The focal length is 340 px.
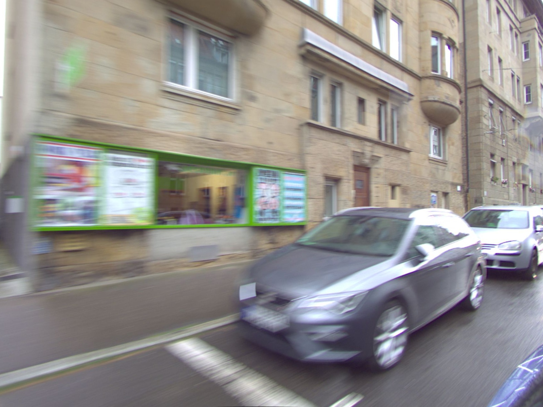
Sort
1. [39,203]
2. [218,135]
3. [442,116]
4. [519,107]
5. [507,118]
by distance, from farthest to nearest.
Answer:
1. [519,107]
2. [507,118]
3. [442,116]
4. [218,135]
5. [39,203]

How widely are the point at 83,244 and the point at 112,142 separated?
1718 millimetres

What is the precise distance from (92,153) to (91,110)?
76cm

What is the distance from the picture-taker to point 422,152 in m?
14.2

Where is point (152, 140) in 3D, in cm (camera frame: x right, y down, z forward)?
(-225, -115, 629)

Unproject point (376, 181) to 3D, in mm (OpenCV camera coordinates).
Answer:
(3580, -705, 11647)

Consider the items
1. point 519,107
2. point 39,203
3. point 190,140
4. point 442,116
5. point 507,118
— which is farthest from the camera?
point 519,107

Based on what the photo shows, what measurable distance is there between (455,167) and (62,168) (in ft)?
54.2

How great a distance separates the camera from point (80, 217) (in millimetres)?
5326

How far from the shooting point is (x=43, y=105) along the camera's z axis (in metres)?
5.12

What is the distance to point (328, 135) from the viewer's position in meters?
9.68

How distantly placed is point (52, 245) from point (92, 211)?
758 mm

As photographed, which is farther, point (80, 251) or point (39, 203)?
point (80, 251)

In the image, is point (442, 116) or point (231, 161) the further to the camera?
point (442, 116)

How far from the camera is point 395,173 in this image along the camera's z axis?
40.2 feet

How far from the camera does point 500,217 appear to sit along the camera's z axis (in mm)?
9631

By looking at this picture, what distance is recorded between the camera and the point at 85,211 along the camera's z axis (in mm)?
5371

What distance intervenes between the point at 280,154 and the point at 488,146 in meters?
16.5

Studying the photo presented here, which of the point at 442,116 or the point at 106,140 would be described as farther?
the point at 442,116

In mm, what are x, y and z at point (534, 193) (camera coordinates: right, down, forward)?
(20556, -790, 27204)

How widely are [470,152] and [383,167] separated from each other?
36.7ft

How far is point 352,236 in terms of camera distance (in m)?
5.40

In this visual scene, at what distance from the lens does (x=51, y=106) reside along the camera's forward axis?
5229 mm
